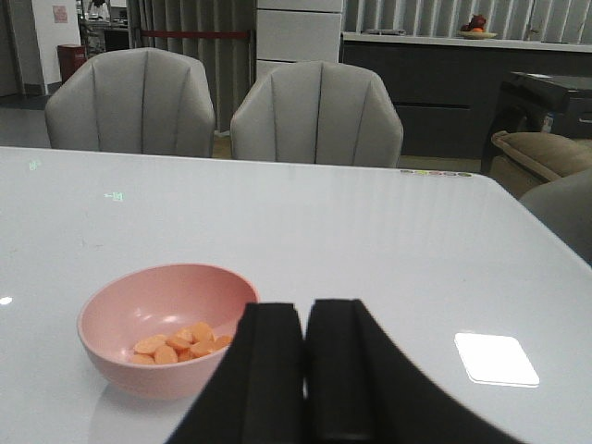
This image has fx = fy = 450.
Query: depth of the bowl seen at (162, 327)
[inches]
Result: 15.9 inches
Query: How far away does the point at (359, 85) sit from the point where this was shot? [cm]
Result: 131.0 centimeters
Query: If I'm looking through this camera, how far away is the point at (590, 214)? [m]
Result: 0.709 meters
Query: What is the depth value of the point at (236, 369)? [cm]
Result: 8.5 centimeters
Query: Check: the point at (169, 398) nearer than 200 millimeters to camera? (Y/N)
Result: N
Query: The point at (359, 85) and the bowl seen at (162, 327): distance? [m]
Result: 1.062 meters
